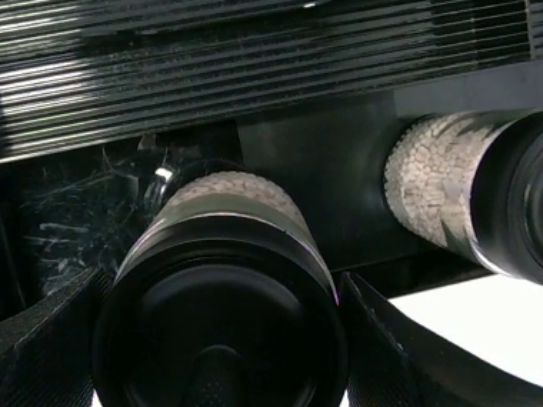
Depth estimate for the spot at pixel 389,33, please. Measure in cm.

About 25.5 cm.

Depth estimate for the black lid seen at 220,362, please. Measure in cm.

About 11.9 cm.

Depth estimate for the spot at pixel 46,116, please. Measure in cm.

About 22.9 cm.

Depth estimate for the spot at pixel 523,367, please. Measure in cm.

About 31.4 cm.

Depth estimate for the spot at pixel 7,136, please. Measure in cm.

About 22.1 cm.

Depth estimate for the spot at pixel 160,404, please. Measure in cm.

About 12.8 cm.

Compute the depth of the spot at pixel 242,109 in camera coordinates. Measure in cm.

About 24.0 cm.

depth of the spot at pixel 289,320
Measure in cm.

About 12.5 cm.

